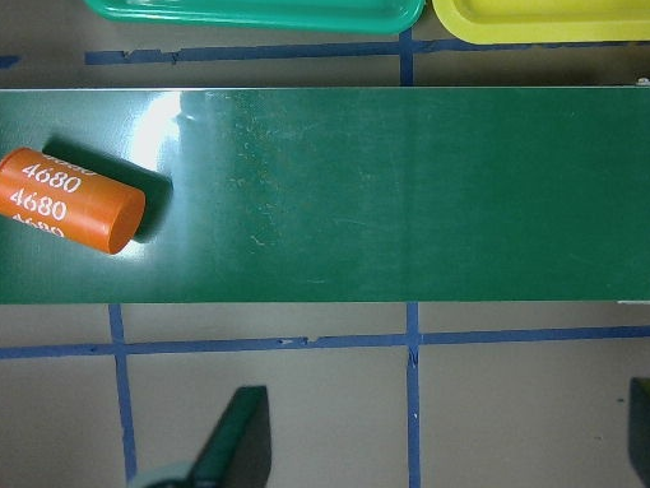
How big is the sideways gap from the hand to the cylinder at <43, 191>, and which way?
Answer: left by 0.243 m
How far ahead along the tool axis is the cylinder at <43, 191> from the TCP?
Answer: 0.224 m
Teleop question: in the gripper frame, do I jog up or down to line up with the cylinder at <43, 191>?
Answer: up
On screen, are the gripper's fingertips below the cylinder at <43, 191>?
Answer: yes
